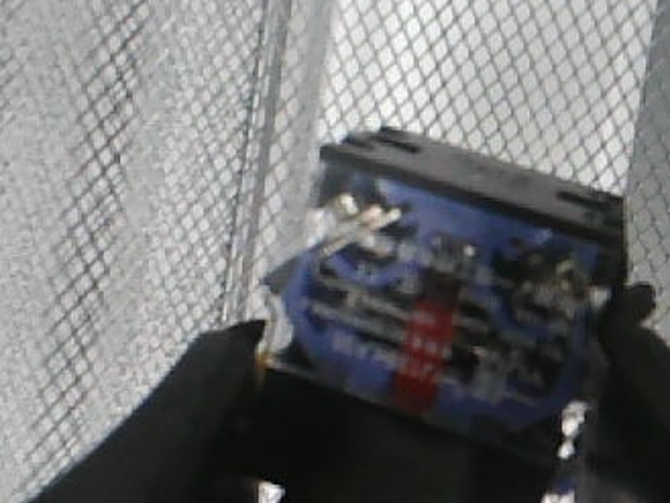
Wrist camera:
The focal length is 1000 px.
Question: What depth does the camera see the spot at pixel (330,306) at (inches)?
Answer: The spot at pixel (330,306) lies at roughly 4.2 in from the camera.

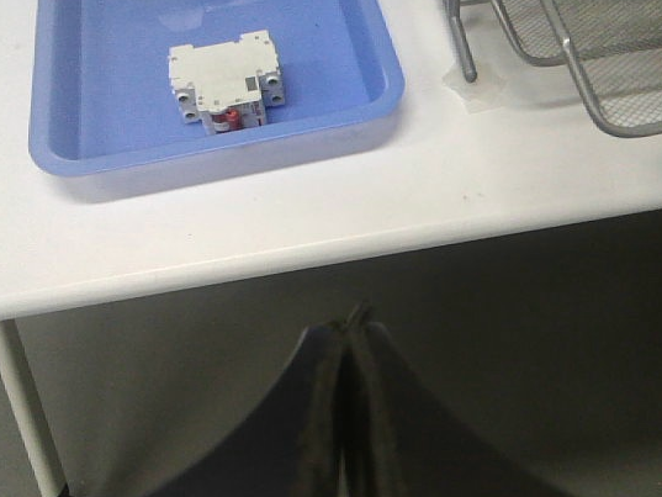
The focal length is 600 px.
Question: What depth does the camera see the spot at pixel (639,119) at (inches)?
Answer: The spot at pixel (639,119) lies at roughly 16.6 in from the camera.

